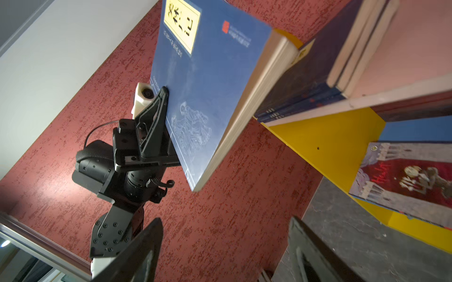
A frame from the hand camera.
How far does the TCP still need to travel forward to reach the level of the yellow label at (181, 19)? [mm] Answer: 122 mm
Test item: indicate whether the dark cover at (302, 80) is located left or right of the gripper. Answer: Right
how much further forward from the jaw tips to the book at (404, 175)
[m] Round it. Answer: 0.17 m
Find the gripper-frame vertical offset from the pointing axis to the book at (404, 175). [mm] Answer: Down: 110 mm
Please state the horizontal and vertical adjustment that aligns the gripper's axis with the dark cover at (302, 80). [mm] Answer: Right: 107 mm, up: 55 mm
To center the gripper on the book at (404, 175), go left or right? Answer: Right
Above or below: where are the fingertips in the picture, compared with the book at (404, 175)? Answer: Below
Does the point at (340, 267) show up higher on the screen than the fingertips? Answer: No
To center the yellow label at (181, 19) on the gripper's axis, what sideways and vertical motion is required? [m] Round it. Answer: Left: 0.04 m, up: 0.11 m
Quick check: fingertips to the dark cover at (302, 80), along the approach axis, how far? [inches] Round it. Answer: 6 in
